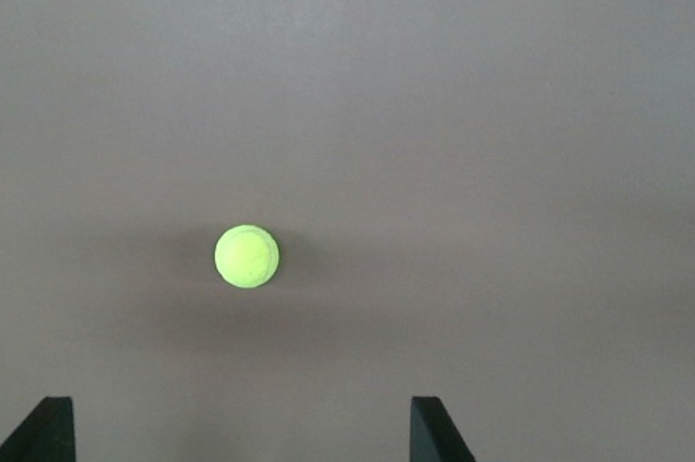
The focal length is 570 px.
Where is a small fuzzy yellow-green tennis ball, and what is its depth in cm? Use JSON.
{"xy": [248, 250], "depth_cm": 57.1}
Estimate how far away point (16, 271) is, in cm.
63.2
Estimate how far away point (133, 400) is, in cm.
66.0
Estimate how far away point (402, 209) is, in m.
0.616
